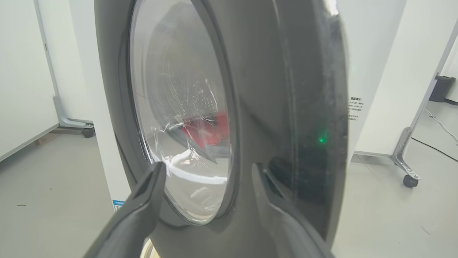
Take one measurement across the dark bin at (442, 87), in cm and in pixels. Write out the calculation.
Physical size: about 26.0 cm
Opposite edges: (438, 101), (446, 76)
Apparent size = sqrt((446 - 438)^2 + (101 - 76)^2) = 26 px
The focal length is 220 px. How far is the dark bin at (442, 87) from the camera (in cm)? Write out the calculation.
Distance = focal length * physical size / apparent size = 220 * 26.0 / 26 = 220.0 cm
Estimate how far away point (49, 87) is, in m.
1.07
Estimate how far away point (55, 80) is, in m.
1.10
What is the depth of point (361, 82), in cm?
38.3
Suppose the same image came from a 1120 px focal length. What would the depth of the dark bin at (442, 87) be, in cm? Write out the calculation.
Distance = focal length * physical size / apparent size = 1120 * 26.0 / 26 = 1120.0 cm
